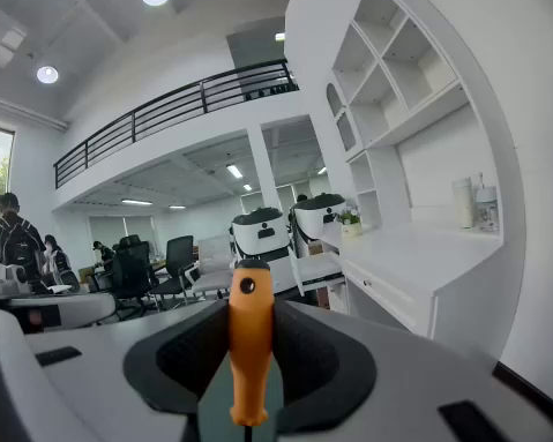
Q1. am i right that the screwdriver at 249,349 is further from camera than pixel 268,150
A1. Nope

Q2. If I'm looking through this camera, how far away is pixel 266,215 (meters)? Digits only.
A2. 1.66

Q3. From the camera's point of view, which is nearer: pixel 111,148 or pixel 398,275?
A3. pixel 398,275

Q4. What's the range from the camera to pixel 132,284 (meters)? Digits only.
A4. 1.79

